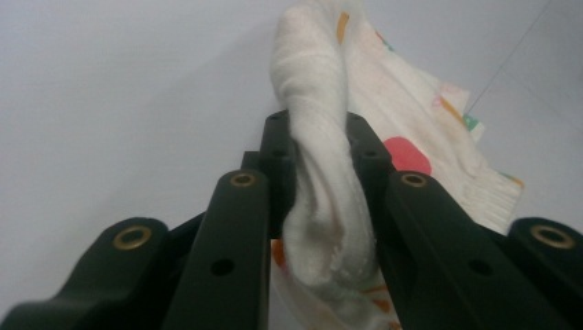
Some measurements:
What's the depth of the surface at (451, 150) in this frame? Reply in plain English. 6.0 in.
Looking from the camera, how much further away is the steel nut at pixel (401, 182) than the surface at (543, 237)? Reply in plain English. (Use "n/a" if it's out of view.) n/a
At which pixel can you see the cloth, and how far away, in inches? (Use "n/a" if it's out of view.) (319, 171), 3.5 in
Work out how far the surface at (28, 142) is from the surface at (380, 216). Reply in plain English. I get 5.9 in.
